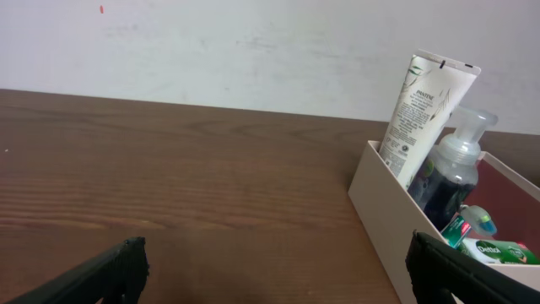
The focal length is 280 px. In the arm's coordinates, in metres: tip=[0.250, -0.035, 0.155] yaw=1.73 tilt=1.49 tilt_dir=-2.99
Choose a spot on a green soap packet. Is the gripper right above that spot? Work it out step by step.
Green soap packet: at (490, 252)
Going straight down, the gripper lands: below the image
Offset right in the image ≈ 0.275 m
Offset up in the image ≈ 0.145 m
Image right, in the arm's axes = (cos(yaw), sin(yaw)) = (cos(1.73), sin(1.73)) = (-0.159, 0.987)
Image up, in the arm's axes = (-sin(yaw), cos(yaw)) = (-0.987, -0.159)
Move = offset right × image right + offset up × image up = 0.275 × (-0.159, 0.987) + 0.145 × (-0.987, -0.159) = (-0.187, 0.248) m
Target = tip + move = (0.250, -0.035) + (-0.187, 0.248) = (0.063, 0.213) m
Length of the move = √((-0.187)² + 0.248²) = 0.311 m
Lined up (within 0.02 m)? 0.311 ≥ 0.02, so no
